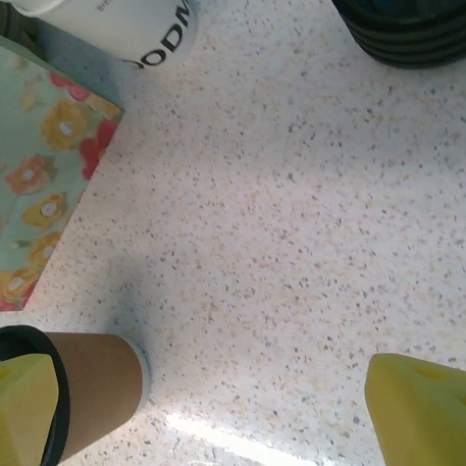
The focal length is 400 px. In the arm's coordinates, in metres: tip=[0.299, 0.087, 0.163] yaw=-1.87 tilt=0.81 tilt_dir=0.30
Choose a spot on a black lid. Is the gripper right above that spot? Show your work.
Black lid: at (11, 343)
Going straight down, the gripper lands at: (347, 329)
Error right in the picture ≈ -0.164 m
Error up in the picture ≈ -0.007 m
Picture right, in the arm's axes = (cos(yaw), sin(yaw)) = (cos(-1.87), sin(-1.87)) = (-0.295, -0.956)
Picture up, in the arm's axes = (-sin(yaw), cos(yaw)) = (0.956, -0.295)
Move = error right · picture right + error up · picture up = -0.164 · (-0.295, -0.956) + (-0.007) · (0.956, -0.295) = (0.042, 0.159) m
Target = tip + move = (0.299, 0.087) + (0.042, 0.159) = (0.341, 0.246) m
Length of the move = √(0.042² + 0.159²) = 0.164 m
Lined up (within 0.02 m)? 0.164 ≥ 0.02, so no
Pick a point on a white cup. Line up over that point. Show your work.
White cup: at (138, 17)
Going straight down, the gripper lands at: (347, 329)
Error right in the picture ≈ -0.103 m
Error up in the picture ≈ 0.194 m
Picture right, in the arm's axes = (cos(yaw), sin(yaw)) = (cos(-1.87), sin(-1.87)) = (-0.295, -0.956)
Picture up, in the arm's axes = (-sin(yaw), cos(yaw)) = (0.956, -0.295)
Move = error right · picture right + error up · picture up = -0.103 · (-0.295, -0.956) + 0.194 · (0.956, -0.295) = (0.216, 0.041) m
Target = tip + move = (0.299, 0.087) + (0.216, 0.041) = (0.515, 0.128) m
Length of the move = √(0.216² + 0.041²) = 0.220 m
Lined up to begin with (within 0.02 m)? 0.220 ≥ 0.02, so no
